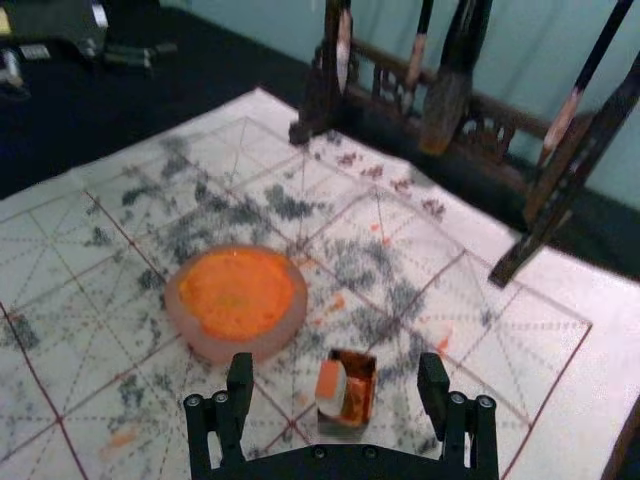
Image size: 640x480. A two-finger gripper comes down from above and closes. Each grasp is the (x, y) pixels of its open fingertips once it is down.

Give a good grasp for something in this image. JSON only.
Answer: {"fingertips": [[302, 375], [395, 396]]}

